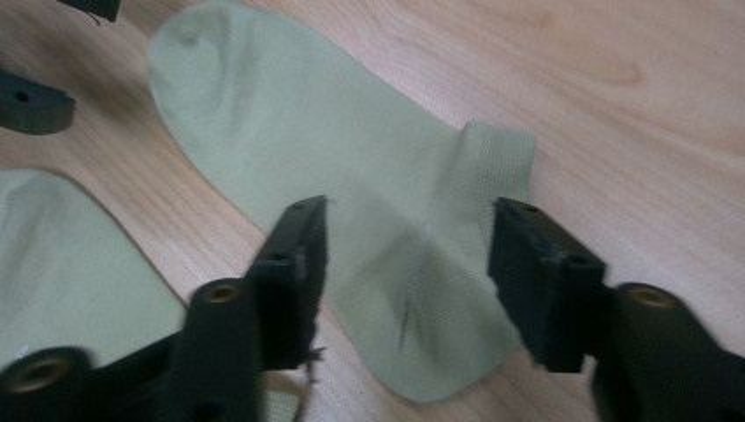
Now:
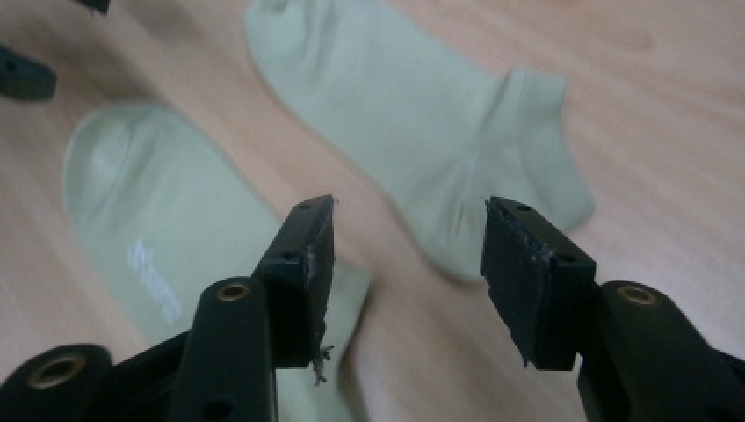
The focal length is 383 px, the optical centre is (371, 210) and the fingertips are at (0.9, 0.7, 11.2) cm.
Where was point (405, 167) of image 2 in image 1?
[341, 248]
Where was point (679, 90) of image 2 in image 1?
[674, 136]
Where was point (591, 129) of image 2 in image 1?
[569, 187]
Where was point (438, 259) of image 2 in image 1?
[380, 373]
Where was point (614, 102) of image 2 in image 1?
[596, 155]
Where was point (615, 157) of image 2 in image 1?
[598, 226]
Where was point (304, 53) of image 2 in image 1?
[219, 100]
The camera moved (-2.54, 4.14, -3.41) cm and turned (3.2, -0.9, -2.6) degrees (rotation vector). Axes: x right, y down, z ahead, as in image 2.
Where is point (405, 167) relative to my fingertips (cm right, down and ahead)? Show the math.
Match in image 1: (341, 248)
Lens distortion: small
Corrected for the turn = (341, 248) rotated by (-3.2, 0.9, 2.6) degrees = (345, 268)
Shift in y = 268 - 167 = 101 px
Pixels from centre = 268 - 210 = 58 px
Depth = (focal length · move down - pixels from centre · move ahead) / shift = (383 · 4.14 - 58 · (-3.41)) / 101 = (1585.62 - (-197.78)) / 101 = 1783.4 / 101 = 17.7 cm
Right of the camera = (x - centre x) · depth / focal length = (405 - 371) · 17.7 / 383 = 1.6 cm
Down from the camera = (y - centre y) · depth / focal length = (167 - 210) · 17.7 / 383 = -2.0 cm
From the fingertips = (right, down, depth) - fingertips = (1.6, -2.0, 17.7) - (0.9, 0.7, 11.2) = (0.7, -2.7, 6.5) cm
Would closing now pinch that exact spot? no
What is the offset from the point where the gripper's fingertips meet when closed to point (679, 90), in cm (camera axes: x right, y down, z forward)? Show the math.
Match in image 1: (674, 136)
Lens distortion: small
Corrected for the turn = (674, 136) rotated by (-3.2, 0.9, 2.6) degrees = (684, 171)
Shift in y = 171 - 90 = 81 px
Pixels from centre = 171 - 210 = -39 px
Depth = (focal length · move down - pixels from centre · move ahead) / shift = (383 · 4.14 - (-39) · (-3.41)) / 81 = (1585.62 - 132.99) / 81 = 1452.63 / 81 = 17.9 cm
Right of the camera = (x - centre x) · depth / focal length = (679 - 371) · 17.9 / 383 = 14.4 cm
Down from the camera = (y - centre y) · depth / focal length = (90 - 210) · 17.9 / 383 = -5.6 cm
From the fingertips = (right, down, depth) - fingertips = (14.4, -5.6, 17.9) - (0.9, 0.7, 11.2) = (13.5, -6.3, 6.7) cm
Would closing now pinch that exact spot? no
